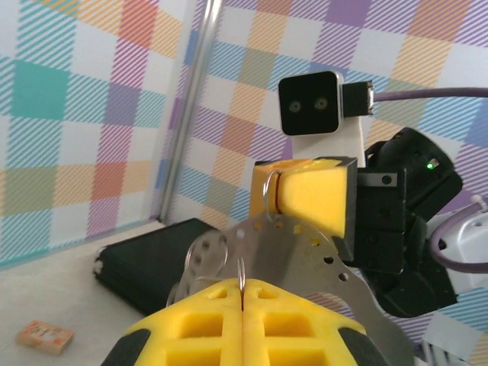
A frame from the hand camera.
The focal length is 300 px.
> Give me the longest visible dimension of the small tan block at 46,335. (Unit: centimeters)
6.3
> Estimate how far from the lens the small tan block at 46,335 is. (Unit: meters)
0.391
